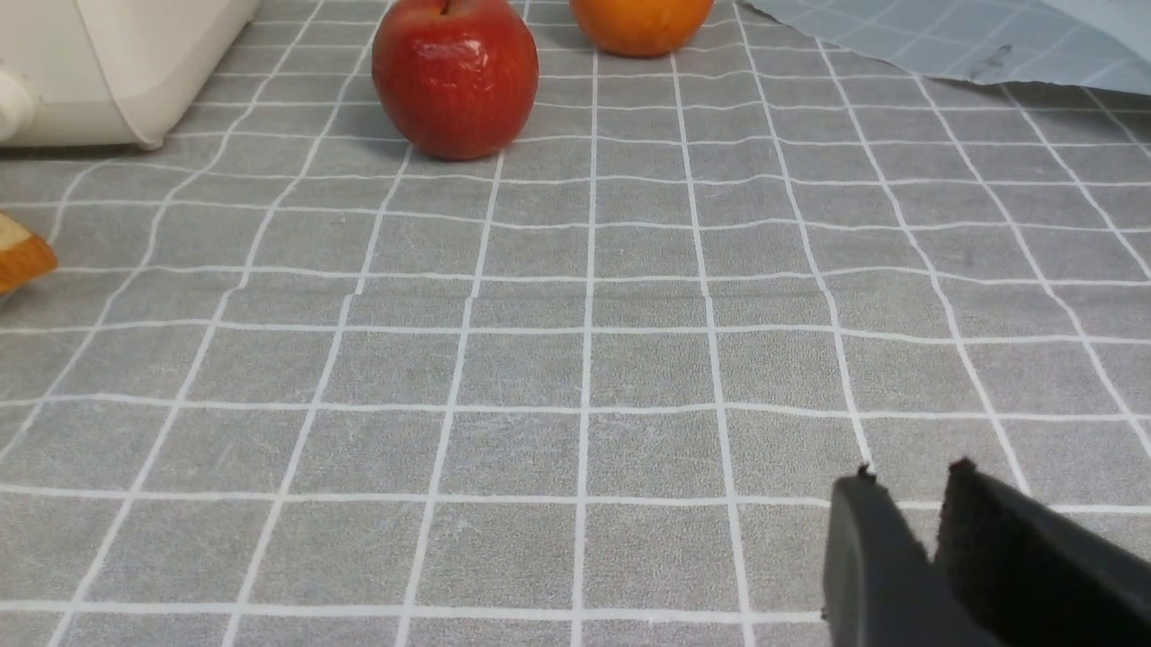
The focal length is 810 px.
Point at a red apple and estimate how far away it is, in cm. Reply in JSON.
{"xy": [453, 46], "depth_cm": 36.9}
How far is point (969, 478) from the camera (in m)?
0.104
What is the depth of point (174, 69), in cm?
41.5
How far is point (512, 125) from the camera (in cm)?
40.9
